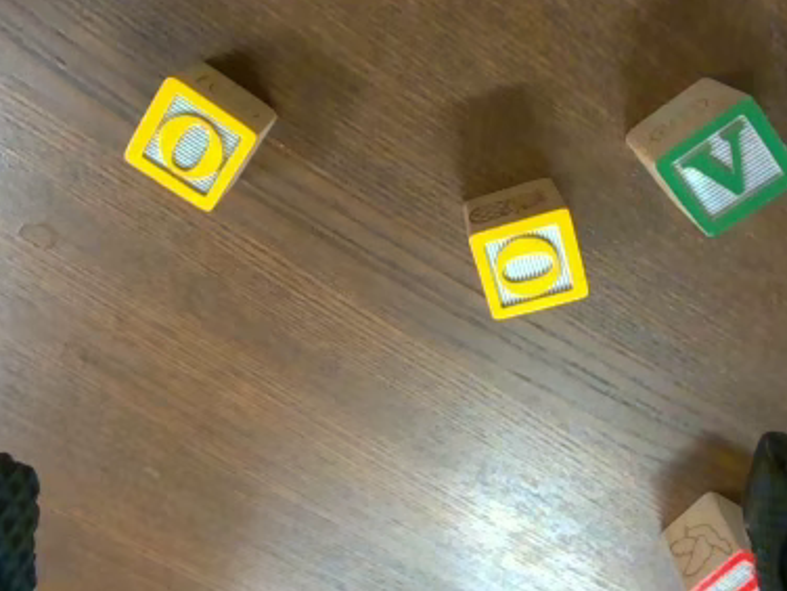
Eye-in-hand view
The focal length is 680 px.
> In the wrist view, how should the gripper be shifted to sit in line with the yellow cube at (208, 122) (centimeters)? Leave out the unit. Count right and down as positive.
-4.5, -1.9
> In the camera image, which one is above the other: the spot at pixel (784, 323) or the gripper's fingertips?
the spot at pixel (784, 323)
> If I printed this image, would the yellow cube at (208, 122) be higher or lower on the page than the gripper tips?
higher
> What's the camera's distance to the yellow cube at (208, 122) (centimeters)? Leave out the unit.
19.4
